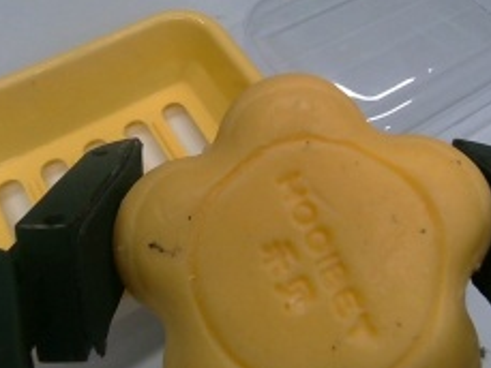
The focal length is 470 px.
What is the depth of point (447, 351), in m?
0.062
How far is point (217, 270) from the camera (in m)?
0.067
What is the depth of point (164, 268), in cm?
6.8
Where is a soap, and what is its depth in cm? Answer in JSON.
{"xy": [303, 236], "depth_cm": 6.6}
